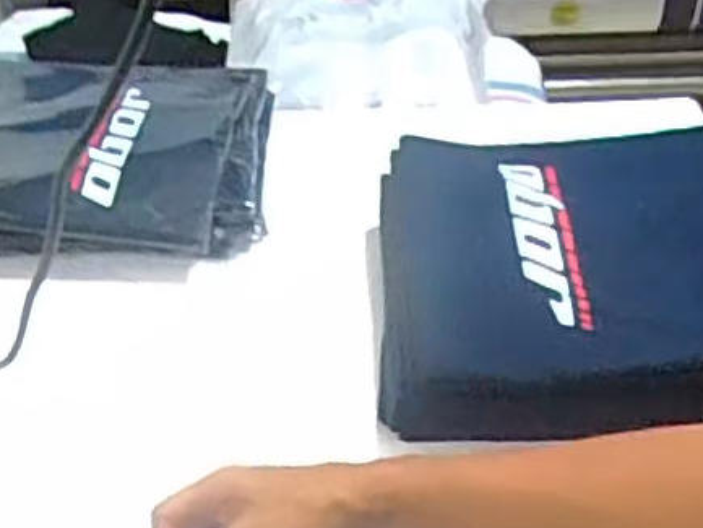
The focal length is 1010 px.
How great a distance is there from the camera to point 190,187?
3.139ft

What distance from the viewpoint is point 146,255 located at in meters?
0.94

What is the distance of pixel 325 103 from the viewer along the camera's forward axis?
3.844 feet

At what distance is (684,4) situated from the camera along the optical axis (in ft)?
8.00

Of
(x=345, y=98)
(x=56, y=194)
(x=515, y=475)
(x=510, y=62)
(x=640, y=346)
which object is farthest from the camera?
(x=510, y=62)

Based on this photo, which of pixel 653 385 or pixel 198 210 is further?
pixel 198 210

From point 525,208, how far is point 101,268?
0.39 meters

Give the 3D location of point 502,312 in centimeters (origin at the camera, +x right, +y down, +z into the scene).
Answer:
(11.1, 3.6, 75.4)

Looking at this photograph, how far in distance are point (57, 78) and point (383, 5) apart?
1.577 feet

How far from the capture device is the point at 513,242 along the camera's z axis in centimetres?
78.8

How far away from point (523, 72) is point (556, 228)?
2.318ft

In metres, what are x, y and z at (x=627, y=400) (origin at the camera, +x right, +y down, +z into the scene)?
(0.200, 0.099, 0.744)

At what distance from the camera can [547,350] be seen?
74.4cm

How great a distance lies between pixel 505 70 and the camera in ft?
4.54

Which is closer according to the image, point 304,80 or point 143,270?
point 143,270

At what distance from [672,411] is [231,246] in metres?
0.42

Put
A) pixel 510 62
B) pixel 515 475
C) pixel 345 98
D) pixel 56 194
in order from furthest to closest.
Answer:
pixel 510 62 > pixel 345 98 > pixel 56 194 > pixel 515 475

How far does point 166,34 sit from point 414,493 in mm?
1099

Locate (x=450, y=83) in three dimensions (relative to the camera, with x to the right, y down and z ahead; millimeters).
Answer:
(116, -213, 1213)

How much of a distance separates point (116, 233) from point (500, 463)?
0.52 meters

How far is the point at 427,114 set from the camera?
120.4cm

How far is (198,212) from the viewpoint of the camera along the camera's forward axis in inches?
37.13

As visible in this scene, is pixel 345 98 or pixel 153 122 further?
pixel 345 98
